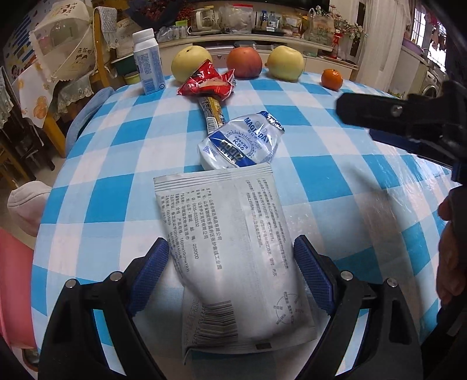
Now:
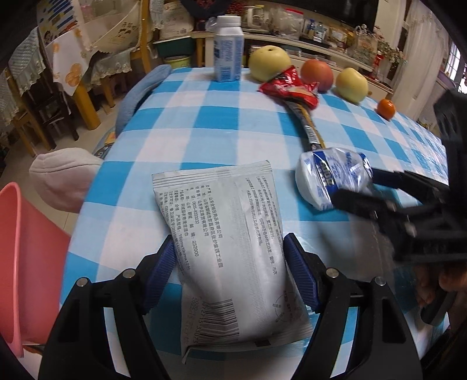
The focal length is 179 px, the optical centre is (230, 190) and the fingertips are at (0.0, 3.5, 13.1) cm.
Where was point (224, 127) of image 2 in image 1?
[139, 138]
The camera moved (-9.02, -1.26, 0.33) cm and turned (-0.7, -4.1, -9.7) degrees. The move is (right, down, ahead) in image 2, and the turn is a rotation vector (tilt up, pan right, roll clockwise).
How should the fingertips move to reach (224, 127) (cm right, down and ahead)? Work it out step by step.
Match in image 1: (139, 138)
Lens distortion: too large to triangulate
Depth ≈ 21.0 cm
Right of the camera ≈ -0.7 cm
Down from the camera ≈ -7.7 cm
From the fingertips = (right, down, depth) − fingertips = (-0.7, -7.7, 21.0) − (0.0, 3.5, 13.1) = (-0.7, -11.2, 7.9) cm
Would the fingertips close on that exact spot? no
